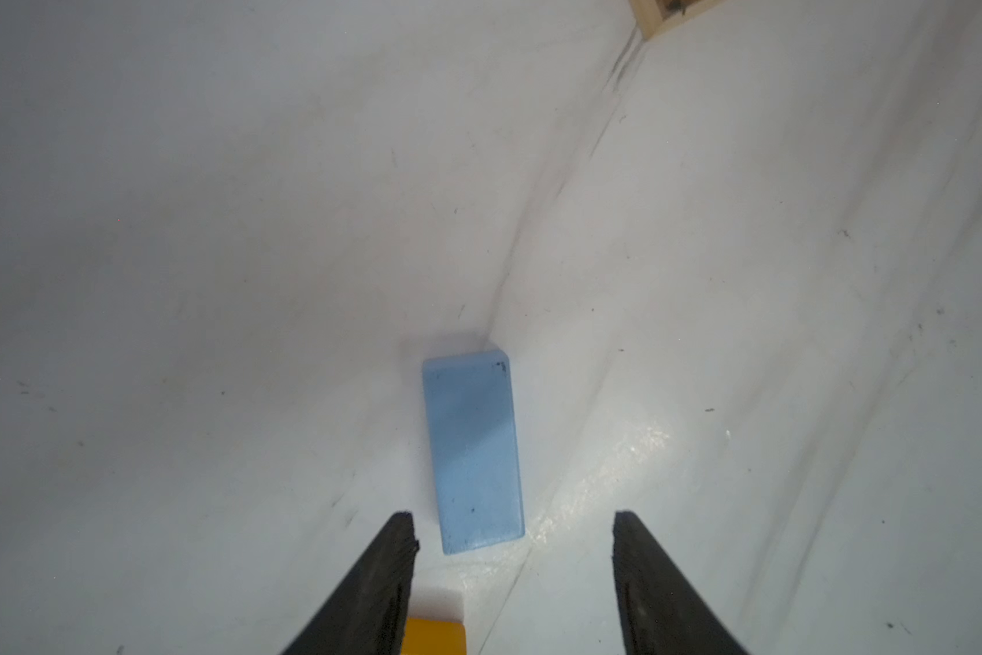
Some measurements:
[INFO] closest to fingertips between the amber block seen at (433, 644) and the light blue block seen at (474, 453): The light blue block
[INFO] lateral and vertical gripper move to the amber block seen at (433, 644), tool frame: 2.9 cm to the left, 7.0 cm down
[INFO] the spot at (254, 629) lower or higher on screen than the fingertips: Lower
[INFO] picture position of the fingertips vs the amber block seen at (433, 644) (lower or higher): Higher
